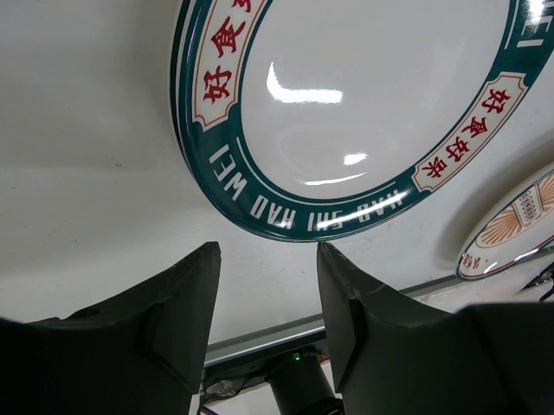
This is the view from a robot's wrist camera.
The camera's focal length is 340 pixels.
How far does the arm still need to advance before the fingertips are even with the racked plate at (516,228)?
14.8 cm

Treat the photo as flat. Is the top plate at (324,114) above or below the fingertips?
above

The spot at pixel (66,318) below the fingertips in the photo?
yes

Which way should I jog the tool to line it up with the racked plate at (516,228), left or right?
right

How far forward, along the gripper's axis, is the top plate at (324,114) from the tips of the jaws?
5.6 cm

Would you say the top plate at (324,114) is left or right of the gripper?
right

